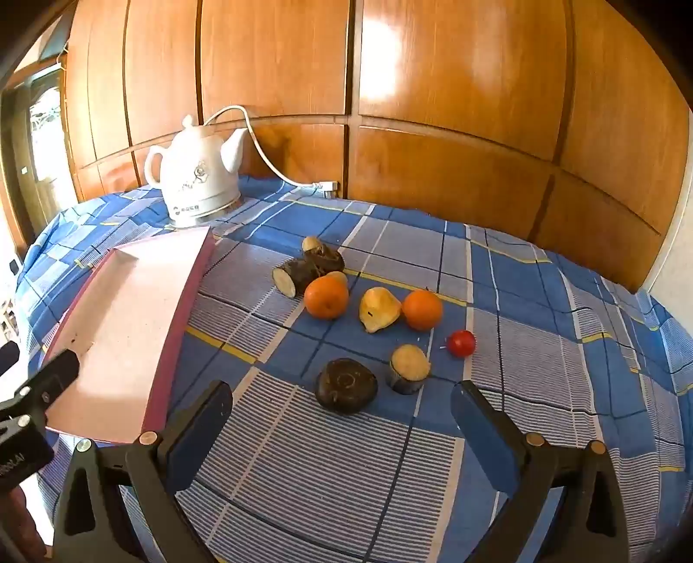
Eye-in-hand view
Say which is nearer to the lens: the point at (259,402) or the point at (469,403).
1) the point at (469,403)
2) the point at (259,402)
1
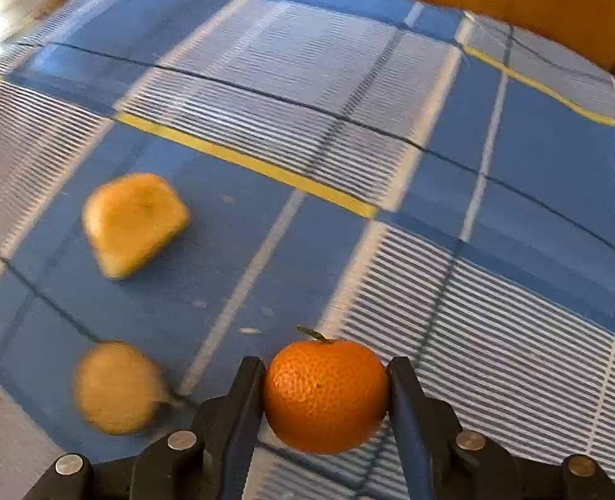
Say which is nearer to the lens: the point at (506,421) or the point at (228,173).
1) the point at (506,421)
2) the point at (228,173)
1
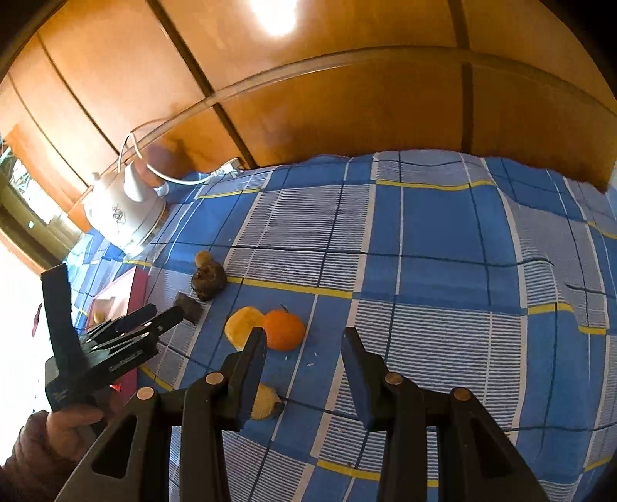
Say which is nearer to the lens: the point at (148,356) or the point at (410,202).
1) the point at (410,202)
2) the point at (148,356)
2
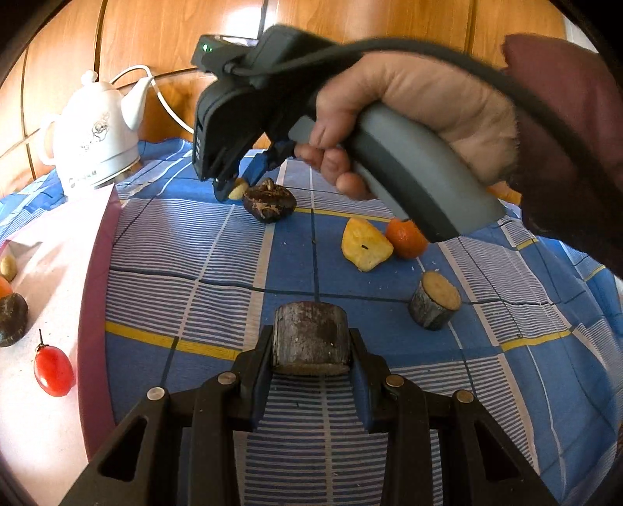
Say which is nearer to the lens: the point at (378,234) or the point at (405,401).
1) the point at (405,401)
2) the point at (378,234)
1
